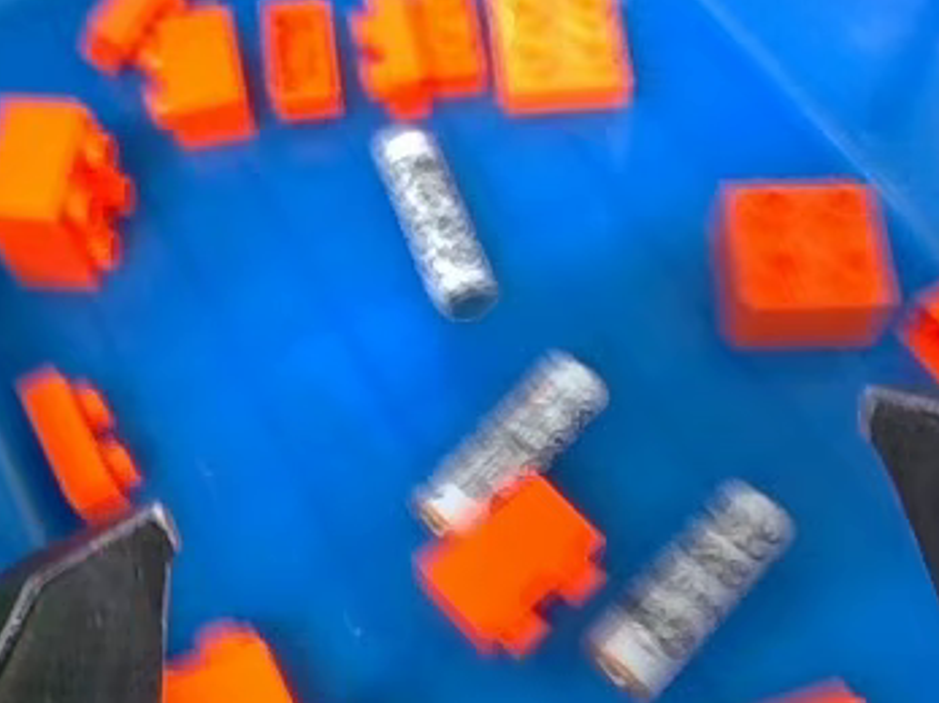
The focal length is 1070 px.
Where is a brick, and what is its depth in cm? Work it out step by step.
Pixel: (507, 558)
Opposite edges: (452, 623), (575, 508)
Apparent span = √((575 − 452)² + (623 − 508)²) = 168 px
True span ≈ 3.1 cm
Depth = focal length × true span ÷ apparent span = 1070 × 3.1 ÷ 168 = 19.7 cm
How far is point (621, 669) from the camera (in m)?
0.196
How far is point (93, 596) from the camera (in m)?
0.086
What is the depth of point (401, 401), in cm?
22.7
